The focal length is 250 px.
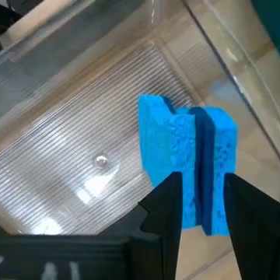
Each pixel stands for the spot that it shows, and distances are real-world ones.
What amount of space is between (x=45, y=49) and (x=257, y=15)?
7.09 inches

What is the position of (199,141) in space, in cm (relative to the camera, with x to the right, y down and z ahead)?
(3.3, 0.1, 13.5)

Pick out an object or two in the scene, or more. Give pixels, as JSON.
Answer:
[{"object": "clear bin", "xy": [50, 168]}]

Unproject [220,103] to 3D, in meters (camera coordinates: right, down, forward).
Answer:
(0.074, -0.034, 0.225)

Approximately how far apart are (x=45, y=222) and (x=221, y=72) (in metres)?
0.217

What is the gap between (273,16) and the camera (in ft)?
0.605

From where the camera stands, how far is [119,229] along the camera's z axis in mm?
62

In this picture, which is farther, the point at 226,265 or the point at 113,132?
the point at 226,265

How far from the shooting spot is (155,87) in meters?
0.225

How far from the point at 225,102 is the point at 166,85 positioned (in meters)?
0.057

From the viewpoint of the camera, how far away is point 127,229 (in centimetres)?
6.2

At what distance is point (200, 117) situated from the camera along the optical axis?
5.48 inches

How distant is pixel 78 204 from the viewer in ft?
0.829

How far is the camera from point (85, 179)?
0.247 meters

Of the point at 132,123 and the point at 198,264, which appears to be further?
the point at 198,264

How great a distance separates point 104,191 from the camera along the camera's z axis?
0.248 metres

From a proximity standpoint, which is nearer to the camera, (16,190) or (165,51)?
(165,51)

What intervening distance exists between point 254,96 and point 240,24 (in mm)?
65
